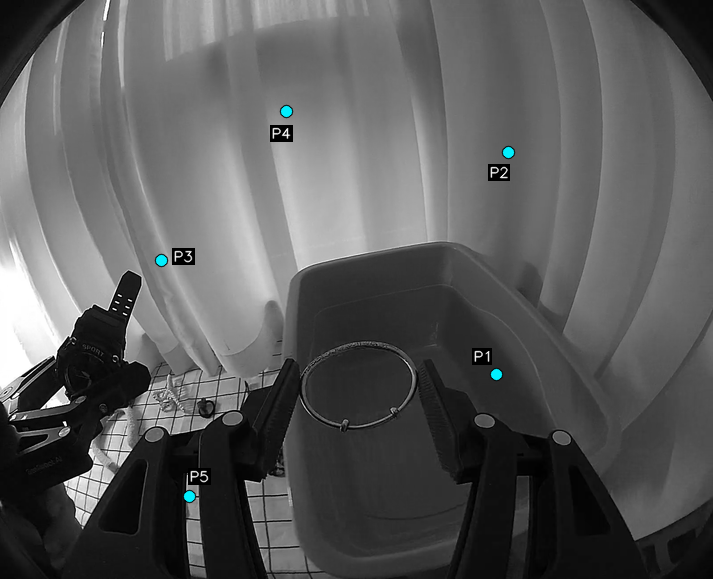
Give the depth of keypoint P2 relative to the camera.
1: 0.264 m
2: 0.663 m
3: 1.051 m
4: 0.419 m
1
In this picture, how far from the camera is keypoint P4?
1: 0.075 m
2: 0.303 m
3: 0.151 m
2
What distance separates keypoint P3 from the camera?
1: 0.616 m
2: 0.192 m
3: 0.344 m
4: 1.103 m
3
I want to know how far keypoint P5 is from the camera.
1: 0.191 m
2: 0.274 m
2
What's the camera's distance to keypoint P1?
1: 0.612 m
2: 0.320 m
2
